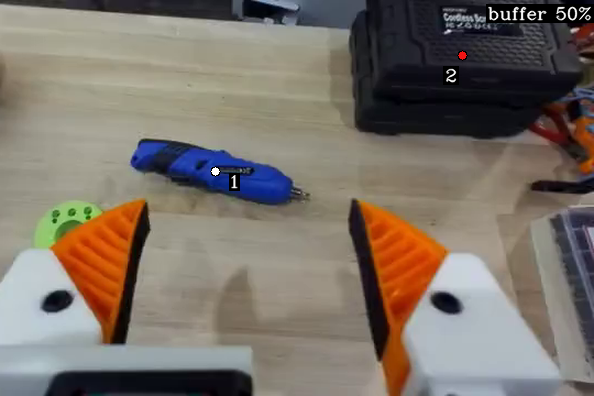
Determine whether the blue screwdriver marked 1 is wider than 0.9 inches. Yep
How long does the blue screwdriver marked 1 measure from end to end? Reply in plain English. The longest measurement of the blue screwdriver marked 1 is around 8.7 inches.
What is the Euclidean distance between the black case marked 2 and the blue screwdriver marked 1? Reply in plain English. The distance of the black case marked 2 from the blue screwdriver marked 1 is about 12.3 inches.
